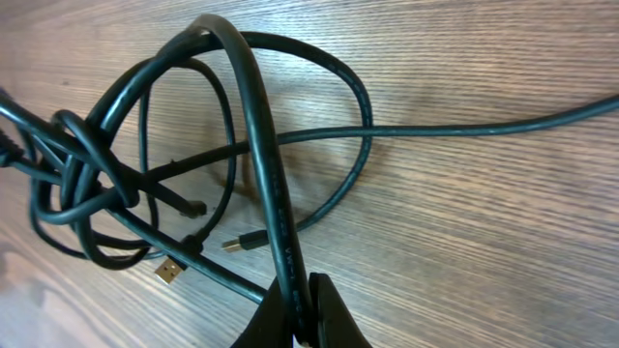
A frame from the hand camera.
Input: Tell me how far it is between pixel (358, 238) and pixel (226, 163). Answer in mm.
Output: Looks like 113 mm.
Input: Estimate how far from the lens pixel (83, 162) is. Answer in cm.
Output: 10.5 cm from the camera.
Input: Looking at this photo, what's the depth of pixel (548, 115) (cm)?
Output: Estimated at 14.0 cm.
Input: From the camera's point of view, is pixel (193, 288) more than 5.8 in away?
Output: yes
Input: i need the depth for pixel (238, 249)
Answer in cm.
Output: Estimated at 23.9 cm.
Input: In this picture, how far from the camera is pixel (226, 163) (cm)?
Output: 23.7 cm, roughly.
